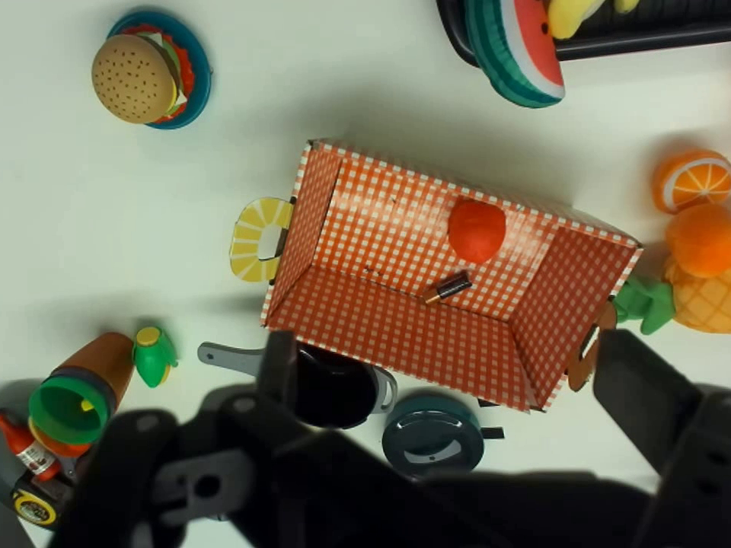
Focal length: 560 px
The depth of the pot at (336, 384) is 580 mm.
The distance from the battery at (448, 288) to the box at (393, 328) is 69 mm.
Between the orange toy at (477, 230) and pixel (97, 215), the distance is 387 mm.
As the crow flies, the pot at (336, 384) to pixel (458, 67) is 326 mm.
Pixel (416, 237) and pixel (103, 26) sit about 338 mm from each other.
Measured in 3D, the distance from pixel (473, 335) to pixel (217, 37) is 360 mm.
The camera sees the orange toy at (477, 230) at a depth of 486 mm.
